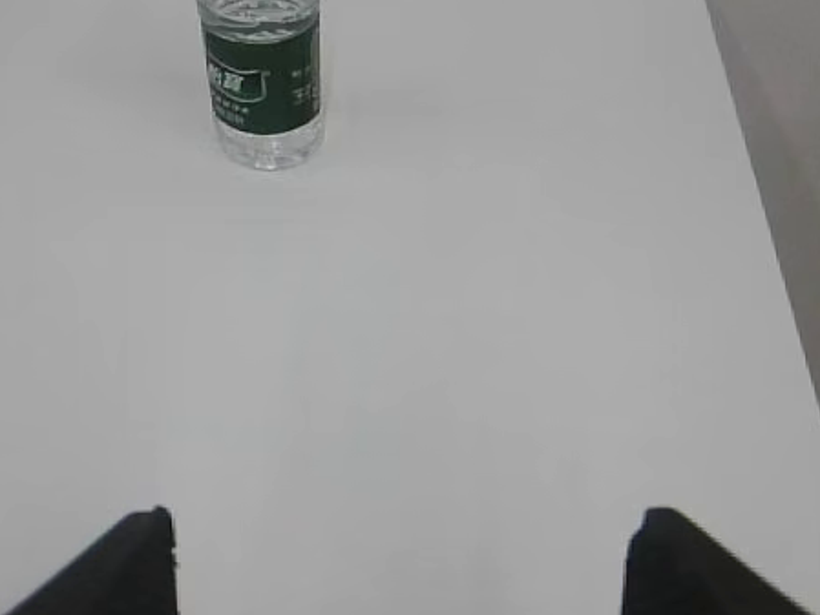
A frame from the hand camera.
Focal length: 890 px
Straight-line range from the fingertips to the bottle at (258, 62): 358 mm.
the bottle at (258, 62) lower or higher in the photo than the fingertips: Higher.
